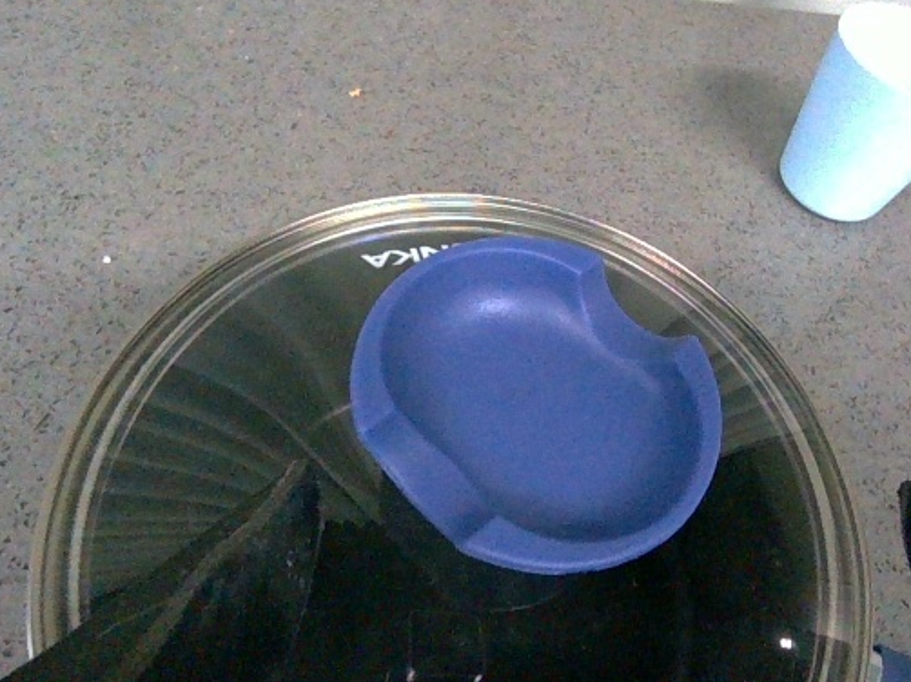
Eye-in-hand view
Query: Quick sanity check: is the blue knob closer than 1 cm to the end effector tips? Yes or no?
Result: no
